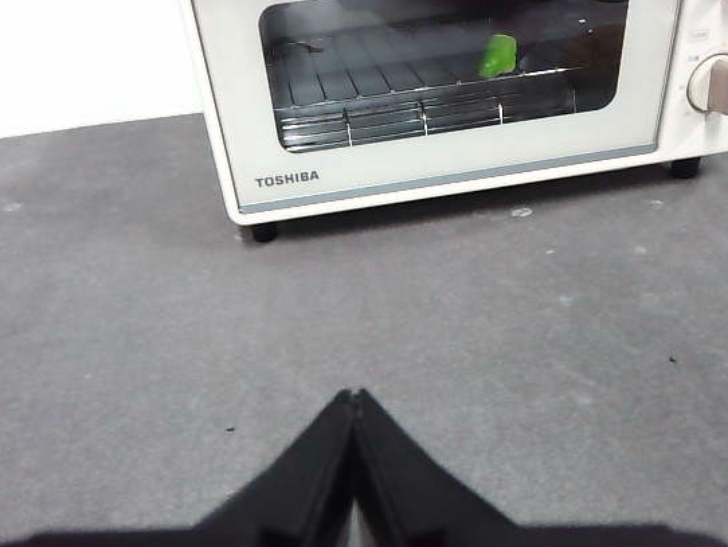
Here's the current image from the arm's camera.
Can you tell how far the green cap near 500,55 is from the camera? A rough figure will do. 15 in
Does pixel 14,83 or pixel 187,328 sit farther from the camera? pixel 14,83
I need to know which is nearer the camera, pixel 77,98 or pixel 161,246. pixel 161,246
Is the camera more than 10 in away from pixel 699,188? yes
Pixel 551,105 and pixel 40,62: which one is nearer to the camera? pixel 551,105
